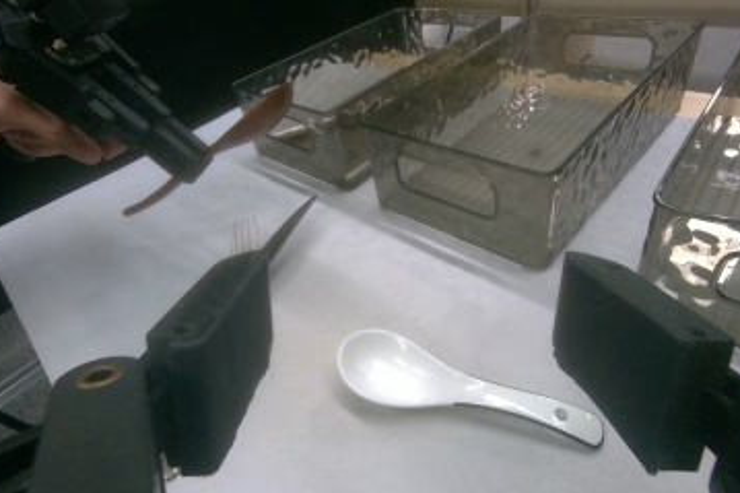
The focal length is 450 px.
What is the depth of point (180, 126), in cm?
31.6
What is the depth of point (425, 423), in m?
0.232
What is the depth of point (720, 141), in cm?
36.0
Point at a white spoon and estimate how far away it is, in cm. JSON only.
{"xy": [392, 372], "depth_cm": 24.9}
